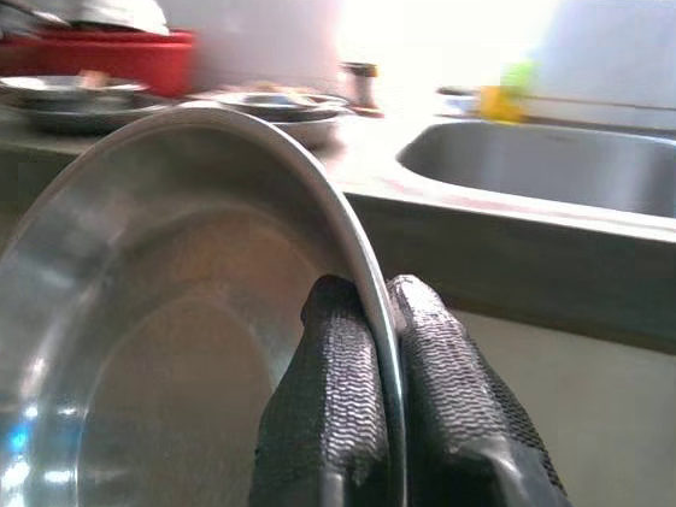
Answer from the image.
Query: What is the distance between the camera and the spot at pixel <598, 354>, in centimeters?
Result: 39.5
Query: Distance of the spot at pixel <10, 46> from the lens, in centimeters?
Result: 77.7
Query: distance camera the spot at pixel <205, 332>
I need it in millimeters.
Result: 148
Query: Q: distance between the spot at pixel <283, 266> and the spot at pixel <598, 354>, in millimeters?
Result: 349
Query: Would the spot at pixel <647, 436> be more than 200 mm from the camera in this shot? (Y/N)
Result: Y
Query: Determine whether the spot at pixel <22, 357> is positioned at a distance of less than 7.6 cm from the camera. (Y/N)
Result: N
